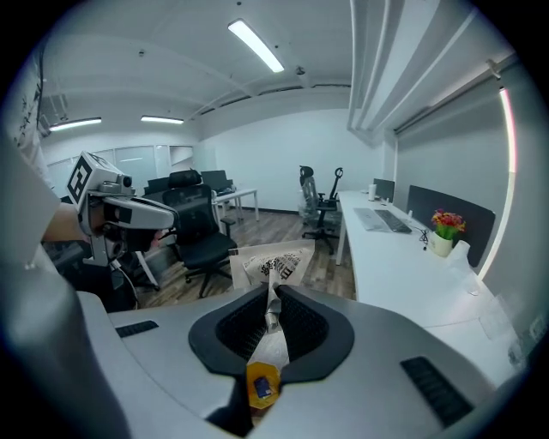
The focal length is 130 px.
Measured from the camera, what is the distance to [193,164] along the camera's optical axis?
12.624ft

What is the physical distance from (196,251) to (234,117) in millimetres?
3848

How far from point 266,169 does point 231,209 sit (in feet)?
6.001

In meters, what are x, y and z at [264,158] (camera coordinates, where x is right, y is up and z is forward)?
(-0.263, 1.636, 3.096)

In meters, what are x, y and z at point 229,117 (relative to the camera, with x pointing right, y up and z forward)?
(-1.332, 3.094, 3.076)

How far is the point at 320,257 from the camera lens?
1.630 m

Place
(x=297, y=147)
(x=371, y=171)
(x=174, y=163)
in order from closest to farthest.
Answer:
(x=371, y=171), (x=297, y=147), (x=174, y=163)

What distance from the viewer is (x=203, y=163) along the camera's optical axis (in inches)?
155.08

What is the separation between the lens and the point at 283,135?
2726 millimetres

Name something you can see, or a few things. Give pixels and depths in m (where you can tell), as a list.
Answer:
- wrapper (273,262): 0.111 m
- can (260,385)

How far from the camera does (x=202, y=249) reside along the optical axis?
3.606ft

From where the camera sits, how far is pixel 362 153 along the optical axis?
220.8 cm

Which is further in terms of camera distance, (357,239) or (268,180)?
(268,180)

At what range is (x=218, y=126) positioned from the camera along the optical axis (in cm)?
330.7

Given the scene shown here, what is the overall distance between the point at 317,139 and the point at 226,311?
10.501 ft

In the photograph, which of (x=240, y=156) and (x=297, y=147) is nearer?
(x=297, y=147)

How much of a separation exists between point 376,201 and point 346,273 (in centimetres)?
90.7

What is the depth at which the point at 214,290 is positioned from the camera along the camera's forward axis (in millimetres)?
1173
